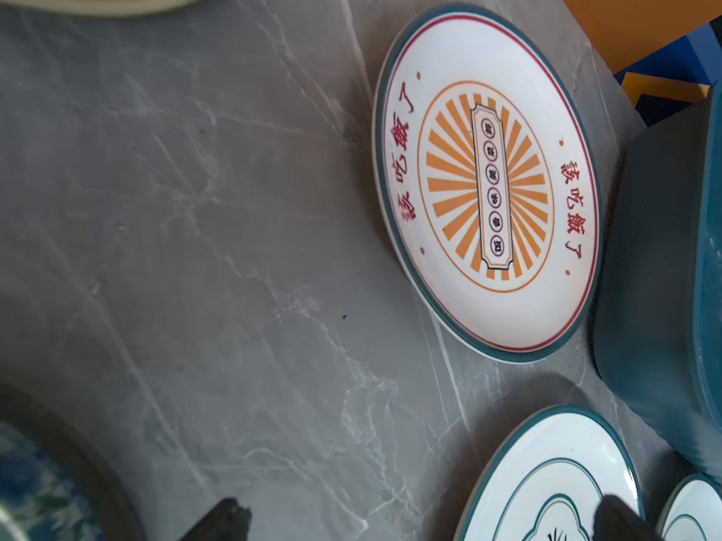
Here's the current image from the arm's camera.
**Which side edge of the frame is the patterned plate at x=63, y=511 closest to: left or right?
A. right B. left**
B

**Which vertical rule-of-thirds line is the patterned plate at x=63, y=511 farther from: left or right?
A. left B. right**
B

